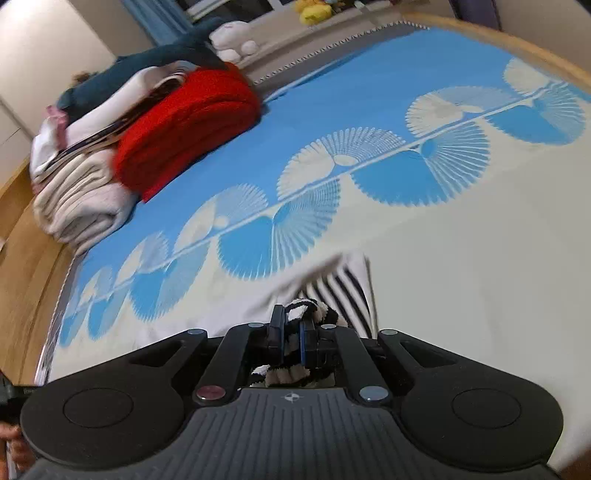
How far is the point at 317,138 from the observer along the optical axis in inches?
23.46

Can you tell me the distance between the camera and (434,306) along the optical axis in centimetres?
28.5

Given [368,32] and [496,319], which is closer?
[496,319]

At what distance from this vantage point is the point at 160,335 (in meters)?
0.486

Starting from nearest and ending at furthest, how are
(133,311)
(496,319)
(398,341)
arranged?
(398,341)
(496,319)
(133,311)

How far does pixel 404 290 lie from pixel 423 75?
23.11 inches

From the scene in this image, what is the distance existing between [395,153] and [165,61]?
34.20 inches

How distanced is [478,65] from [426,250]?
1.898 ft

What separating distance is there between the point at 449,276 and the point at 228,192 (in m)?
0.525

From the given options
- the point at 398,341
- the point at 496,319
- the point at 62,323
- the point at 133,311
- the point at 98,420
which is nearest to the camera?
the point at 98,420

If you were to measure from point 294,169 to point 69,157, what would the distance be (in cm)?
97.5

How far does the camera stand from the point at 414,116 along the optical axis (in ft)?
1.573

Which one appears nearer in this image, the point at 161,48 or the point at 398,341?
the point at 398,341

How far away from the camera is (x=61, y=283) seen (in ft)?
3.278

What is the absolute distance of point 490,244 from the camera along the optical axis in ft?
0.927

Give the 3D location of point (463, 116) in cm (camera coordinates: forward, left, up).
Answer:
(41.4, -32.5, 25.5)

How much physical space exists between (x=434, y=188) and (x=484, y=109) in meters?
0.246

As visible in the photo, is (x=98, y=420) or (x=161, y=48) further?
(x=161, y=48)

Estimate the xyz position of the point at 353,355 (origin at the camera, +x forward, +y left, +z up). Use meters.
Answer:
(0.077, -0.018, -0.032)

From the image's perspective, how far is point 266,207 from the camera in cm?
54.1

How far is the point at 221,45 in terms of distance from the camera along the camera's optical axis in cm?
98.0

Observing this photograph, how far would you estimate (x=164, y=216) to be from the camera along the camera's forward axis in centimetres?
77.5

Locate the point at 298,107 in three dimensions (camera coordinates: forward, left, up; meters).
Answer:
(0.745, -0.012, 0.422)
